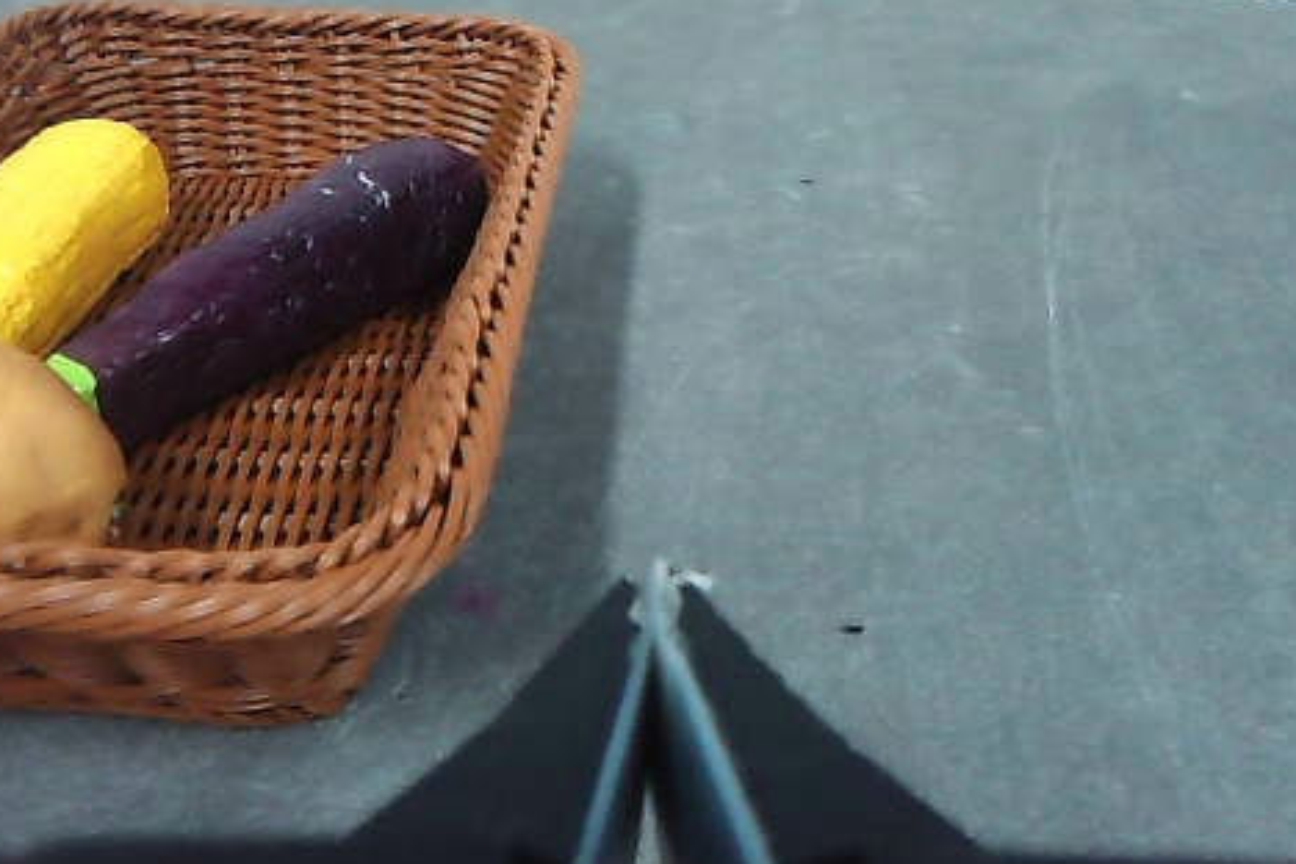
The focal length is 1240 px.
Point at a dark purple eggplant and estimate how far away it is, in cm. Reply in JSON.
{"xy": [372, 236], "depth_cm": 34.9}
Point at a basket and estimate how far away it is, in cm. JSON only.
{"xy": [297, 508], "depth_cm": 30.3}
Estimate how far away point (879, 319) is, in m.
0.410
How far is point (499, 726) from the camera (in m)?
0.094
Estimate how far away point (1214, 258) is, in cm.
45.5
